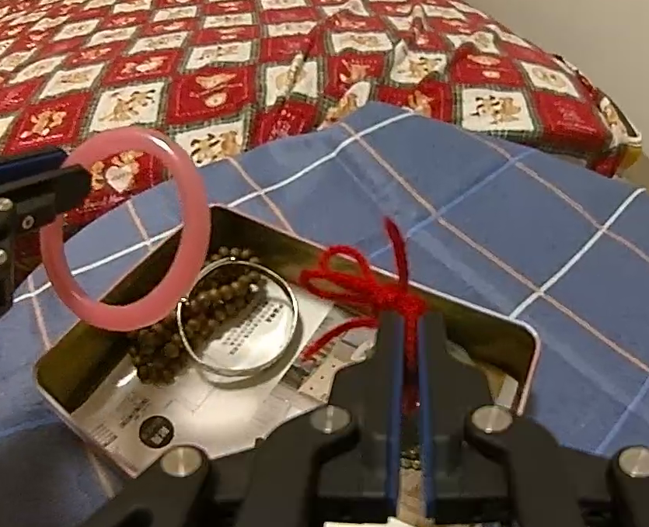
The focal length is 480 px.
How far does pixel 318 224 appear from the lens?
0.33 metres

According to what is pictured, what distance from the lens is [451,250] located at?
31.2cm

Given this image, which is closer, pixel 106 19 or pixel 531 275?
pixel 531 275

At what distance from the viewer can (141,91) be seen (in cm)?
46.1

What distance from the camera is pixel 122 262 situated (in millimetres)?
297

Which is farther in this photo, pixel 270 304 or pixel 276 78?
pixel 276 78

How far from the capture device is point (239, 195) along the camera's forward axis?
1.125 feet

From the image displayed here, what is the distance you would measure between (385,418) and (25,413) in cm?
22.9

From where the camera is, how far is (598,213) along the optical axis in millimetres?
325

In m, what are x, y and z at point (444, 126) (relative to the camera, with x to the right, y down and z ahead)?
(0.101, -0.116, 0.382)

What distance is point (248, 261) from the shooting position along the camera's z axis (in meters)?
0.27

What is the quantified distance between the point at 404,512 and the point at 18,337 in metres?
0.24

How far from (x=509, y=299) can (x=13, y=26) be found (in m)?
1.06

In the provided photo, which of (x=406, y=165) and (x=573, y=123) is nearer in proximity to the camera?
(x=406, y=165)

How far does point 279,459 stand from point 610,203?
1.175ft

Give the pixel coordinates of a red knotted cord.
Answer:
(354,279)

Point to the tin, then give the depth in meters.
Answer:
[521, 353], 0.217 meters

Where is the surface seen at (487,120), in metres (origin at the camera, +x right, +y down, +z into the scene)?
(0.164, -0.144, 0.446)

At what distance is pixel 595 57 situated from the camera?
135.1 centimetres

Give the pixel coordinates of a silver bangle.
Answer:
[241,326]
